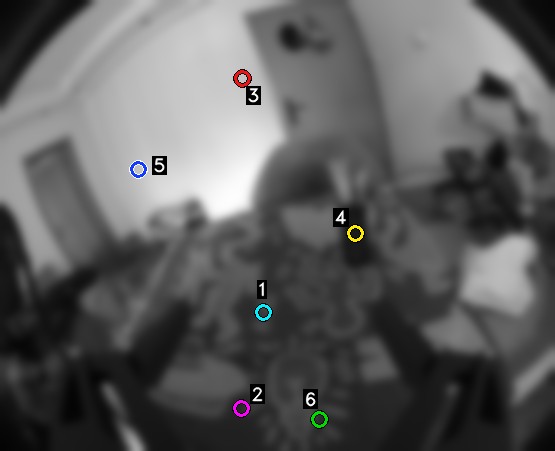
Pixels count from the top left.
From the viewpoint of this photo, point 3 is 54.4 inches away.
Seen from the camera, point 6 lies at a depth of 7.2 inches.
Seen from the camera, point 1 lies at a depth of 13.9 inches.
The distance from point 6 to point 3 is 78.1 inches.
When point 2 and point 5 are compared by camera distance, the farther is point 5.
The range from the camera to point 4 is 13.5 inches.
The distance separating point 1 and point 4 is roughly 8.1 inches.
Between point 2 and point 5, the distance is 97.1 inches.
